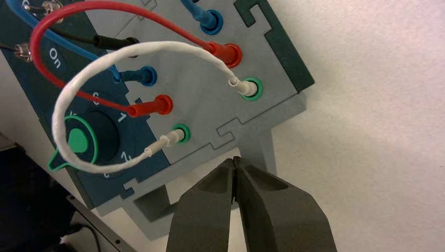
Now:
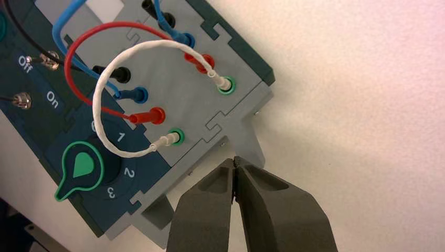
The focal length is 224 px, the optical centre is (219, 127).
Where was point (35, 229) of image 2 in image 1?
[76, 200]
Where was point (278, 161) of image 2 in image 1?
[365, 158]
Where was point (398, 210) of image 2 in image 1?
out of view
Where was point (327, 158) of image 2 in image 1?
[440, 159]
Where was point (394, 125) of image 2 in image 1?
out of view
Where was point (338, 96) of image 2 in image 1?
out of view
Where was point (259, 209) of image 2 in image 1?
on the gripper
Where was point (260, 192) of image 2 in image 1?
on the gripper
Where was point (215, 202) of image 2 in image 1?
on the gripper
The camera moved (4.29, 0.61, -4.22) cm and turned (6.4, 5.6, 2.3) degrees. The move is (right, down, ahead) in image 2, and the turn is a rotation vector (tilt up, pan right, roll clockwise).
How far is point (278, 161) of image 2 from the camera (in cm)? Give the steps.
Match in image 1: (365, 158)
Lens distortion: small
Without the rotation = (365, 158) rotated by (-6.4, -5.6, -2.3) degrees = (340, 176)
Shift in x = 340 − 278 = 62 px
Pixels from centre = 340 − 219 = 121 px
Depth = (focal length × move right − pixels from centre × move ahead) ÷ shift = (224 × 4.29 − 121 × (-4.22)) ÷ 62 = (960.96 − (-510.62)) ÷ 62 = 1471.58 ÷ 62 = 23.7 cm
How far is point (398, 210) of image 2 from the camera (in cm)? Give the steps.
Match in image 1: out of view, so can't triangulate
Estimated depth ≈ 20.8 cm
